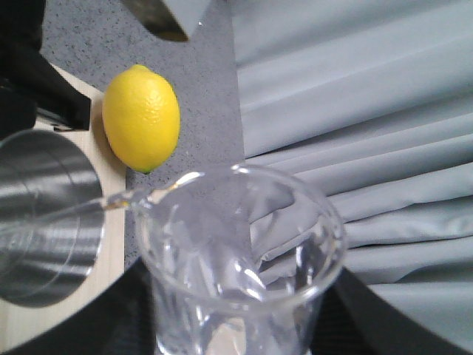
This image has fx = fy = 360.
closest between the grey curtain near (369, 111) and the yellow lemon near (141, 117) = The yellow lemon
real distance the grey curtain near (369, 111) to the yellow lemon near (141, 117) = 427 mm
the yellow lemon near (141, 117) width, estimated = 65 mm
